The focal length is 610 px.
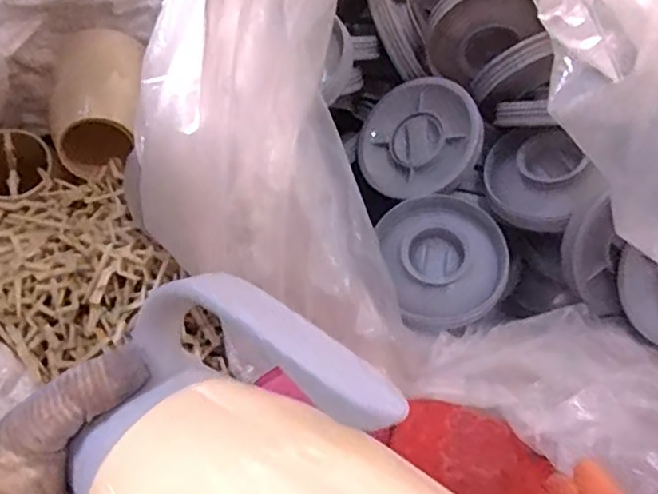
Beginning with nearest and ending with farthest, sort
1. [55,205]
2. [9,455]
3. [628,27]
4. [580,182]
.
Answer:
[9,455]
[628,27]
[580,182]
[55,205]

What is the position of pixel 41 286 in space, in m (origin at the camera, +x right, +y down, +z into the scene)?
(-0.307, 0.042, 0.656)

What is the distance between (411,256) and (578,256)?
15.5 centimetres

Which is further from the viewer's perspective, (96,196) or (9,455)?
(96,196)

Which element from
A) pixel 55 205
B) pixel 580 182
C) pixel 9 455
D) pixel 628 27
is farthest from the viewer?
pixel 55 205

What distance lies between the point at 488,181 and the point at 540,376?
0.230 meters

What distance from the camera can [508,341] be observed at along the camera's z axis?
1.709ft

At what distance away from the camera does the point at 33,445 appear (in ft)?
0.883

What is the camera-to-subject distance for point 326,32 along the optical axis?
0.551 m

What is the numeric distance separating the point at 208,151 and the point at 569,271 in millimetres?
347

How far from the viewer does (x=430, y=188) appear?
2.090 feet

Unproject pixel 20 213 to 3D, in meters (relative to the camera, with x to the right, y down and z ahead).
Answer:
(-0.383, -0.041, 0.762)

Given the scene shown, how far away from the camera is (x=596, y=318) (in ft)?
1.885

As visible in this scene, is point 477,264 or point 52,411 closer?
point 52,411

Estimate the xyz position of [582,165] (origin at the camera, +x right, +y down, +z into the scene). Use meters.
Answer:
(0.243, -0.078, 0.589)

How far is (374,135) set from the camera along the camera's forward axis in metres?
0.674

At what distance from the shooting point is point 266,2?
48.3cm

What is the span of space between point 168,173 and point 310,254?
0.488 feet

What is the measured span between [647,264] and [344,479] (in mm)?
406

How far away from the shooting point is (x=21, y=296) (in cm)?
65.6

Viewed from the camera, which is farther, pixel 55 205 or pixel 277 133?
pixel 55 205

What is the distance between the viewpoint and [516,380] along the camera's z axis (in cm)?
50.1

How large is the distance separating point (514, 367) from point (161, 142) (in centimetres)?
35.3
